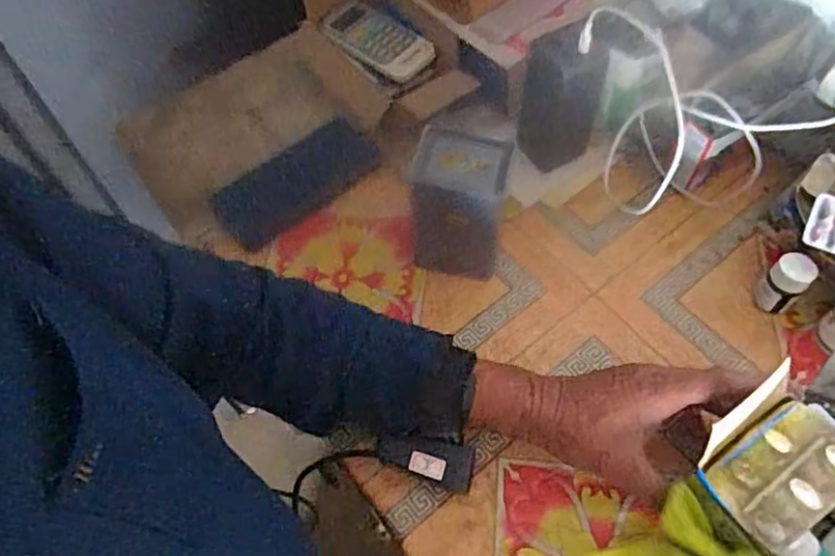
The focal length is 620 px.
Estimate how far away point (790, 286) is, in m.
0.514
